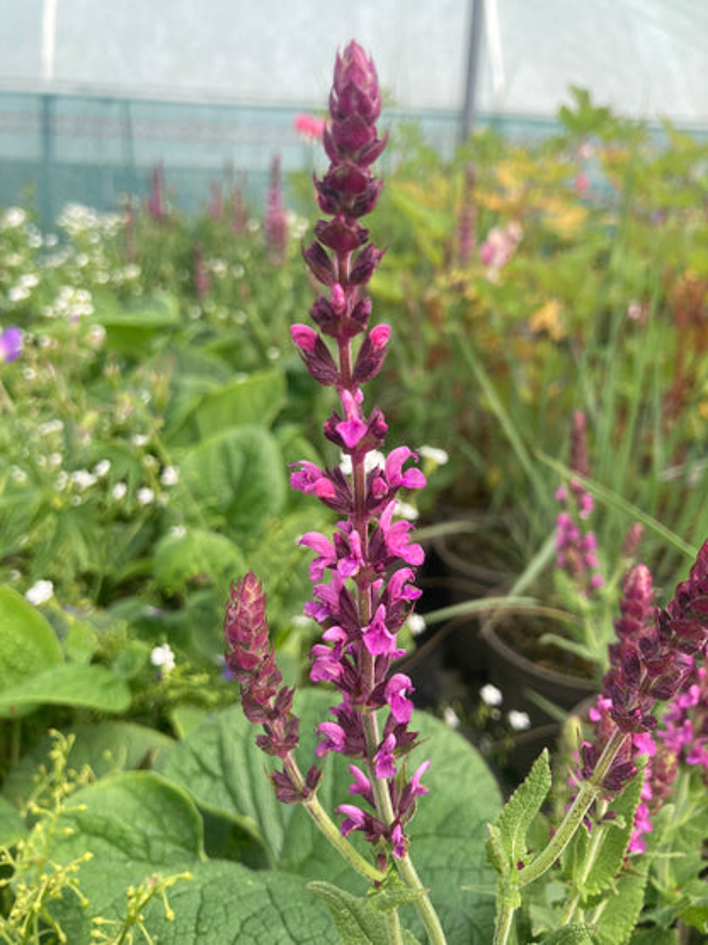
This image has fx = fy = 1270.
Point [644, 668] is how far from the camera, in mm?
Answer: 221 millimetres
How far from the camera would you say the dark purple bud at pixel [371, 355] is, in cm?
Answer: 20.8 centimetres
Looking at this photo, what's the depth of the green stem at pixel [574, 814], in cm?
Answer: 23.0 centimetres
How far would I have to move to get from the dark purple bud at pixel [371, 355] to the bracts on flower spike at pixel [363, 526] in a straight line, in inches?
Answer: 1.2 inches
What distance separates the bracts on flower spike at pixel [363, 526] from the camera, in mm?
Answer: 218 millimetres
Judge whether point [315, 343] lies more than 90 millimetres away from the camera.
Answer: Yes
